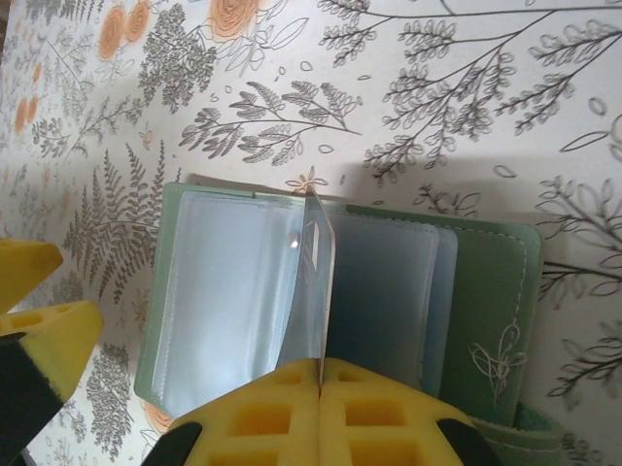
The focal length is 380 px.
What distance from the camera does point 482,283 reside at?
98 mm

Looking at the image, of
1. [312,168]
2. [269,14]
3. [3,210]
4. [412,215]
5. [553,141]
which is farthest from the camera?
[3,210]

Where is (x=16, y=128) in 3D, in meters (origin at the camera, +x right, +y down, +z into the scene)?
(-0.327, -0.114, 0.412)

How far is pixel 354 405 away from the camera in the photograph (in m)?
0.070

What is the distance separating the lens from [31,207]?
34.9cm

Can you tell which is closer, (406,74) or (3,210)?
(406,74)

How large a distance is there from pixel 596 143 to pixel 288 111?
0.103 meters

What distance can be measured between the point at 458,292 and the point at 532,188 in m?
0.032

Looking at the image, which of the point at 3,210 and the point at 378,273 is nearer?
the point at 378,273

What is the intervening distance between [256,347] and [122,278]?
0.387 feet

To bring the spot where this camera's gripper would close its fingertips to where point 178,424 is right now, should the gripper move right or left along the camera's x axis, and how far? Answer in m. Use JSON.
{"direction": "left", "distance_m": 0.024}

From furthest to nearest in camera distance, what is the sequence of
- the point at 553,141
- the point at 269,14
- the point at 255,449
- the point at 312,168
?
the point at 269,14 → the point at 312,168 → the point at 553,141 → the point at 255,449

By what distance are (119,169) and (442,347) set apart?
22.3 centimetres

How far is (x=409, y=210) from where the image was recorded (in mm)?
114

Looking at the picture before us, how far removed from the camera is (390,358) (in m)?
0.110

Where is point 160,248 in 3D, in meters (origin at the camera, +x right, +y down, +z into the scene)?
(-0.076, 0.008, 0.187)

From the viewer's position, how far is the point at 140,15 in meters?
0.246

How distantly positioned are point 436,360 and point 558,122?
0.068 m

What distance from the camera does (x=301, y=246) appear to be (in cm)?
13.7

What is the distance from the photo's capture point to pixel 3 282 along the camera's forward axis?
22.4 cm

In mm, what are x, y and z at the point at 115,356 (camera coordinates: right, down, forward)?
(-115, 72, 218)

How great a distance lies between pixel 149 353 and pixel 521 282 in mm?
169

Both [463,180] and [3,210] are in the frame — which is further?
[3,210]

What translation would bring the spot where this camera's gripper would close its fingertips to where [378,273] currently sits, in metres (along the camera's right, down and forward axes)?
(0.018, -0.023, 0.022)

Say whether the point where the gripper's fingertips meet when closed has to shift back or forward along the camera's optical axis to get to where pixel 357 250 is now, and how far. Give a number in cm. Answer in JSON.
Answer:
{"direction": "forward", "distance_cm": 2.7}

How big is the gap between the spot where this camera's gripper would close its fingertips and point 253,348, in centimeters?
6.1

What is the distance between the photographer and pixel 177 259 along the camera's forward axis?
7.04 inches
